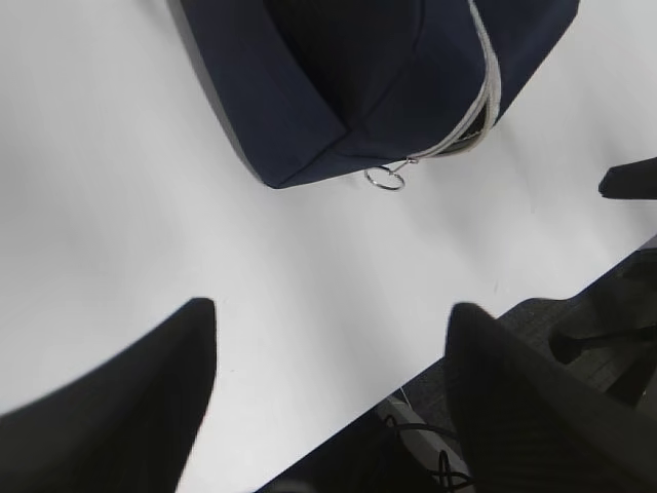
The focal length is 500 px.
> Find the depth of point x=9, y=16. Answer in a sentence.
It's roughly 326mm from the lens.
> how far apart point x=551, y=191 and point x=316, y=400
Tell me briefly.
~282mm
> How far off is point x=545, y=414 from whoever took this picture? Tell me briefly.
Depth: 74mm.
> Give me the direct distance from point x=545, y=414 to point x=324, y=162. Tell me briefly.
roughly 239mm
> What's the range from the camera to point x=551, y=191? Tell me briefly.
Estimated at 463mm.
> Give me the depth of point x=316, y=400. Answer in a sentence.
The depth is 363mm.
